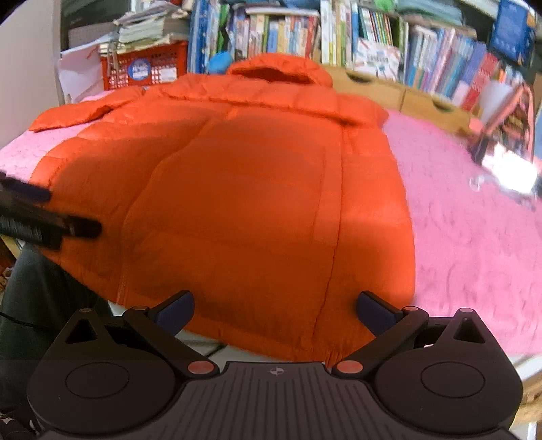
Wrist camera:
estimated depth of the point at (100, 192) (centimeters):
17.9
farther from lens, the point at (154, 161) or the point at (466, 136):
point at (466, 136)
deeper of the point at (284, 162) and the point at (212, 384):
point at (284, 162)
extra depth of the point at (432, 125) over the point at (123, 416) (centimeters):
49.0
